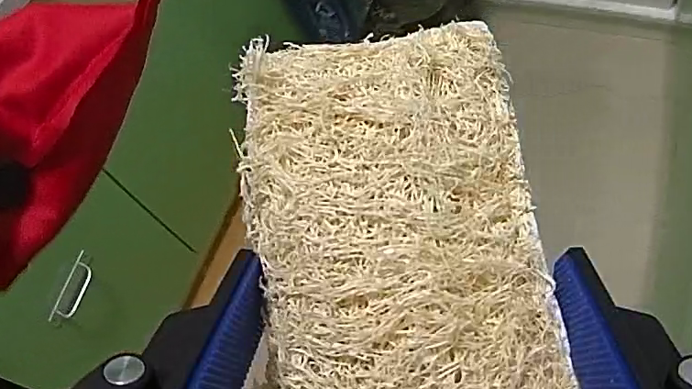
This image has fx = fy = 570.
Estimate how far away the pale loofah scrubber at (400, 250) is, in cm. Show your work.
Physical size ≈ 5.6 cm
Endpoints: (264, 269), (538, 232)
Size in pixels = √((538 - 264)² + (269 - 232)²) = 276 px
Distance = focal length × physical size / size in pixels = 570 × 5.6 / 276 = 11.6 cm
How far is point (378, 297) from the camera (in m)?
0.104
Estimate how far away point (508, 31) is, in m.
1.460
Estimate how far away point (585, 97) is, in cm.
129.0
